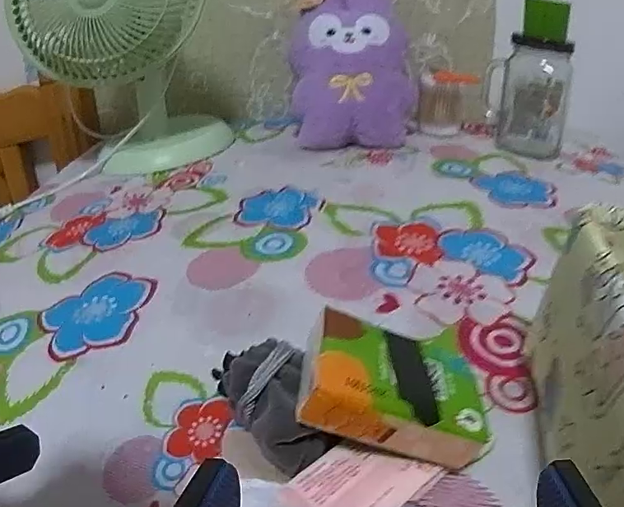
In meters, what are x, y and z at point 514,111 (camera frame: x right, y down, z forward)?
(0.218, -0.165, 0.519)

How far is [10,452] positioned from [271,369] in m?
0.112

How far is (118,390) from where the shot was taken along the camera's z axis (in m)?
0.253

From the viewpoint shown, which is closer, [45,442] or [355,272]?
[45,442]

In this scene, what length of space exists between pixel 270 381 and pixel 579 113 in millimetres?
631

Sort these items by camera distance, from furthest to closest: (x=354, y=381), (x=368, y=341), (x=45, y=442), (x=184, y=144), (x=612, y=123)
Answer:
1. (x=612, y=123)
2. (x=184, y=144)
3. (x=45, y=442)
4. (x=368, y=341)
5. (x=354, y=381)

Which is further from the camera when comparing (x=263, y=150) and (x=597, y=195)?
(x=263, y=150)

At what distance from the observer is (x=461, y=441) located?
17.5 cm

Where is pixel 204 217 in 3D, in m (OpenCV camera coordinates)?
(-0.091, -0.032, 0.425)

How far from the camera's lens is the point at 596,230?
6.62 inches

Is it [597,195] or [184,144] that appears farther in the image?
[184,144]

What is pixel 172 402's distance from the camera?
243 millimetres

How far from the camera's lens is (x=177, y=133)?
58.8 centimetres

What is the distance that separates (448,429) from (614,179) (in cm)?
44.9

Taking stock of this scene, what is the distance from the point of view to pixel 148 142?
56.6 cm

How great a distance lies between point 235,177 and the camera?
1.645 ft

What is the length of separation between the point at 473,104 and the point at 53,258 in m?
0.533

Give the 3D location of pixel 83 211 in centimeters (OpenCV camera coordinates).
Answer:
(-22.8, -4.9, 47.0)

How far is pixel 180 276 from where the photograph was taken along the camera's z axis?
34.5cm

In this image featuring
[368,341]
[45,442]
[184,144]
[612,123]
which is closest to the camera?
[368,341]

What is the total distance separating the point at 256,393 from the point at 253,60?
1.832 feet

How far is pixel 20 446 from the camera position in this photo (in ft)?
0.526

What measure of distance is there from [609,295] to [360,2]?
1.754ft
